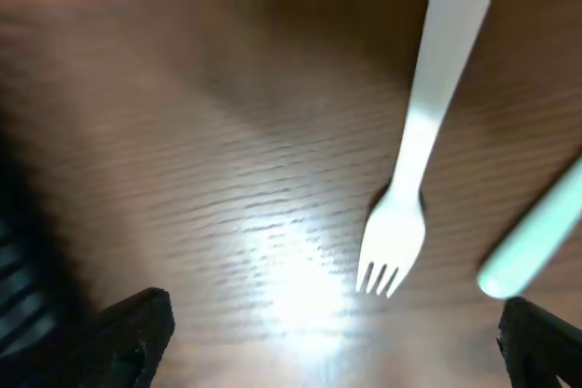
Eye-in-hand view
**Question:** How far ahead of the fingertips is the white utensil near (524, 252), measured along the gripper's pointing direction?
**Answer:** Estimated 6.2 cm.

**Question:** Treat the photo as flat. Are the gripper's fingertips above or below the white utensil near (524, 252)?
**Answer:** The gripper's fingertips appear below the white utensil near (524, 252) in the photo.

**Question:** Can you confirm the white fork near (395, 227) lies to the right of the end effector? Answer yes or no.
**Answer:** Yes.

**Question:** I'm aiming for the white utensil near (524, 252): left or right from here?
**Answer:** For the white utensil near (524, 252), it's right.

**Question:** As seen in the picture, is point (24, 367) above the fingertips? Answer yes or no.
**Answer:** No.

